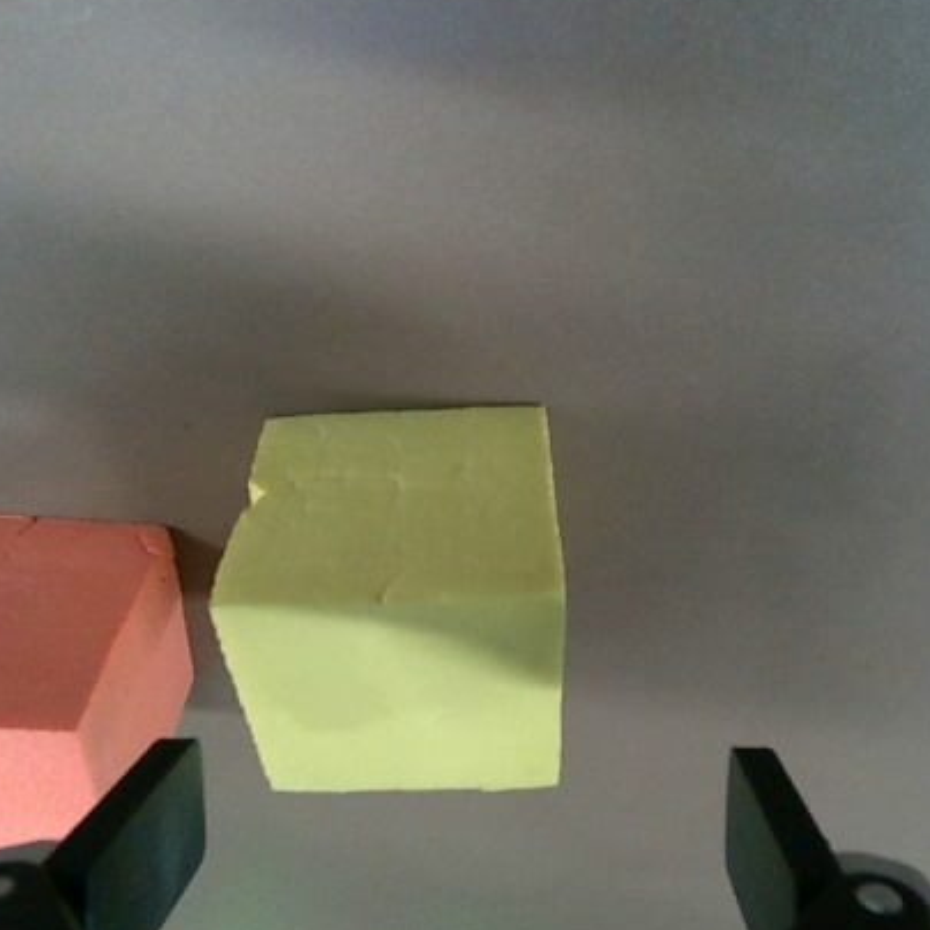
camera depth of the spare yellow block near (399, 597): 0.156 metres
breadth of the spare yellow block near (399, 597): 0.062 metres
